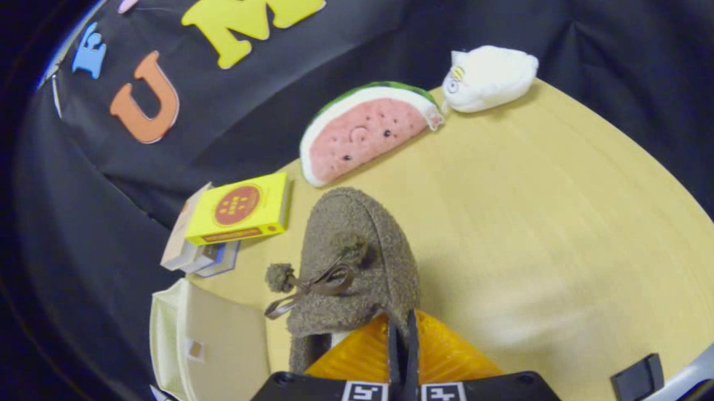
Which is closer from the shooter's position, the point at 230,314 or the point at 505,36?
the point at 230,314

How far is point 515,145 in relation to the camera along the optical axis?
0.371 meters

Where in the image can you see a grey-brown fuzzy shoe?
[357, 257]

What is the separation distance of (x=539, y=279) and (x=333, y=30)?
2.500 ft

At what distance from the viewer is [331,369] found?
0.085 metres

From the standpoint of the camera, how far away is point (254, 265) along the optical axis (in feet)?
1.684

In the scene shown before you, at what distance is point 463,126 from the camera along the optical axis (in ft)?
1.555

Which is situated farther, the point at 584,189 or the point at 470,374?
the point at 584,189

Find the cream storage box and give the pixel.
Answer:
(210, 347)

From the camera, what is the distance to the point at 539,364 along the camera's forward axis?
0.160 meters

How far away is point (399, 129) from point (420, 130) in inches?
1.91

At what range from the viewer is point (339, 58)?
63.1 cm

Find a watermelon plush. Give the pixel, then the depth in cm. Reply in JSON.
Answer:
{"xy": [365, 130], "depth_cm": 47.4}

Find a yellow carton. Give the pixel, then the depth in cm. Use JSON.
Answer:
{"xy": [240, 209], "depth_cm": 56.0}

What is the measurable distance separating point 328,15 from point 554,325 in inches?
33.22

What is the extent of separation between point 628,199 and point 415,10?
70.5 cm

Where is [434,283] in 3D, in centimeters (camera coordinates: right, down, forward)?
(8.8, 11.5, 29.3)

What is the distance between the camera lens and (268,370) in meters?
0.320

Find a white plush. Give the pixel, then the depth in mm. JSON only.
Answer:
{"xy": [490, 77], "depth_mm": 373}

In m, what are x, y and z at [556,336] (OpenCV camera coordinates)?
(0.184, 0.160, 0.170)

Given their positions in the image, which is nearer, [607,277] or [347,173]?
[607,277]

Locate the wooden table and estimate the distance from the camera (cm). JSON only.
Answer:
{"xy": [555, 240], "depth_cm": 24.0}

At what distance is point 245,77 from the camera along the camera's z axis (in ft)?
2.131
